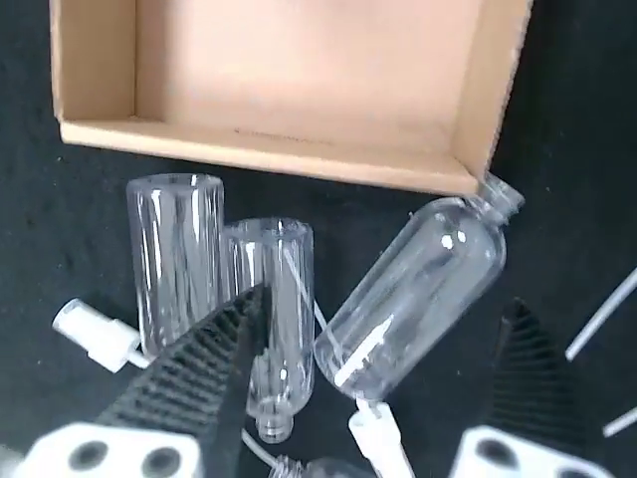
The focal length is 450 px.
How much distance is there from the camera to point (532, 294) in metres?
0.213

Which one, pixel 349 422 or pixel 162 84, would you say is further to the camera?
pixel 349 422

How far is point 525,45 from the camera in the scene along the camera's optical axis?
0.184 m

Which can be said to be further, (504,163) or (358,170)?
(504,163)

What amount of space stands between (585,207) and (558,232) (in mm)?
15

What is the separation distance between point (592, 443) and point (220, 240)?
0.516 ft

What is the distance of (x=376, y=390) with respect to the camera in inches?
8.47

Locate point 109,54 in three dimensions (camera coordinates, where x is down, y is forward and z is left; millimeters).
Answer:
(-74, 188, 84)

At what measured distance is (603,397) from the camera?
8.79 inches

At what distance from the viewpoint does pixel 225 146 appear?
0.529ft

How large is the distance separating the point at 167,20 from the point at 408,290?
158mm

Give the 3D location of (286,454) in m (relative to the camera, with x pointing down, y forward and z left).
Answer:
(0.127, 0.261, 0.015)

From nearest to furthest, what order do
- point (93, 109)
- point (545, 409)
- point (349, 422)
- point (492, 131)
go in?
1. point (545, 409)
2. point (492, 131)
3. point (93, 109)
4. point (349, 422)

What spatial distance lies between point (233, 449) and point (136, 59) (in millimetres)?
179

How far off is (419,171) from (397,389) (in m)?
0.135

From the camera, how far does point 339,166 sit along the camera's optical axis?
0.154 metres

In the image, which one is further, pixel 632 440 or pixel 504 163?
pixel 632 440

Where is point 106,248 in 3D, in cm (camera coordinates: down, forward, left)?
(0.8, 24.1, 10.9)

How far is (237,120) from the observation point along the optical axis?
0.208m

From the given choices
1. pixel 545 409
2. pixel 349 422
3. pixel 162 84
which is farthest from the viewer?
pixel 349 422

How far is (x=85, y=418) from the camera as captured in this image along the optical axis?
0.277 m

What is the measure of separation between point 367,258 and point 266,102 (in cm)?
8.7

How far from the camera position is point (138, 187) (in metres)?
0.191
